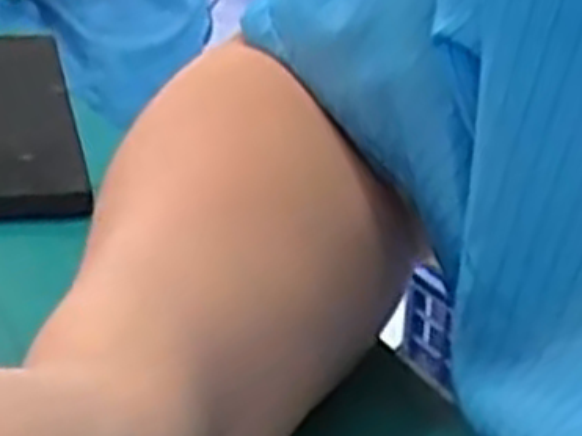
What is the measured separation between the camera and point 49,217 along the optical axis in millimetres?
469

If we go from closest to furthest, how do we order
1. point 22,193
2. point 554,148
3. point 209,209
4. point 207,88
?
point 554,148
point 209,209
point 207,88
point 22,193

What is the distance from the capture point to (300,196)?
0.32 meters

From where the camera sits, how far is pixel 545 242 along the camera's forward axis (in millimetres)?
270

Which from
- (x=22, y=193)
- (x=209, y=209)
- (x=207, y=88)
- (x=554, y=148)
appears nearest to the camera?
(x=554, y=148)

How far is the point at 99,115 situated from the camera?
1181 mm

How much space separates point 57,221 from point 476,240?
23.0 centimetres

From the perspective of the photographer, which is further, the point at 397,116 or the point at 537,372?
the point at 397,116

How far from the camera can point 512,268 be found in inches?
10.87

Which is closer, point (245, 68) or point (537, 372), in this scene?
point (537, 372)

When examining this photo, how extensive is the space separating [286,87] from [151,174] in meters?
0.06

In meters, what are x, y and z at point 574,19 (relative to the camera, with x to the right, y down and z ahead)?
(0.057, -0.040, 0.251)

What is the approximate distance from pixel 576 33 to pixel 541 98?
0.02m

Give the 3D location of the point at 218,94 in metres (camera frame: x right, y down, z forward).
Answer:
(-0.021, -0.036, 0.345)

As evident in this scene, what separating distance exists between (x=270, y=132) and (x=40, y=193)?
0.16 metres

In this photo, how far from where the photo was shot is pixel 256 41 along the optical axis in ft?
1.23

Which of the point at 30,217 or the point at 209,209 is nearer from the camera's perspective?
the point at 209,209

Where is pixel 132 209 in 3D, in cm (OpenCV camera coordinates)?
(-4.0, -0.2, 30.0)

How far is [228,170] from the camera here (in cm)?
32.1

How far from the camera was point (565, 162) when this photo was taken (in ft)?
0.86

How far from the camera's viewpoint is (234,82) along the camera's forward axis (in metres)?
0.35

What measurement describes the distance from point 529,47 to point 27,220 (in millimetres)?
262
